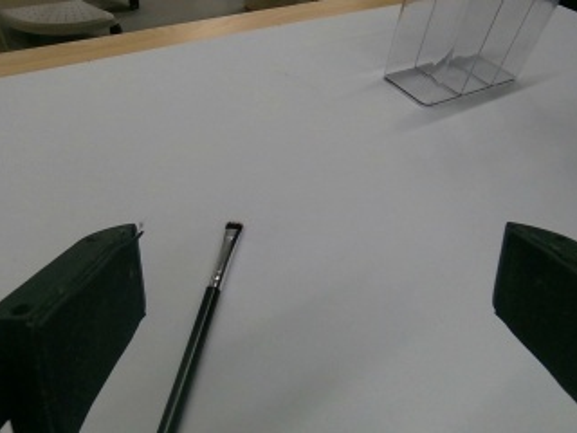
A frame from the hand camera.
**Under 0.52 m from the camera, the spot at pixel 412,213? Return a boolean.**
True

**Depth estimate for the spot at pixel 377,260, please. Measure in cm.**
22 cm.

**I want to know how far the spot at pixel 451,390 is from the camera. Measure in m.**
0.17 m.

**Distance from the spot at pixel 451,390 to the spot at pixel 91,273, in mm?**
164 mm.

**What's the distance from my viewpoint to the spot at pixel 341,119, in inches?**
12 in.

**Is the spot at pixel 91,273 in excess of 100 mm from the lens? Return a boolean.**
False

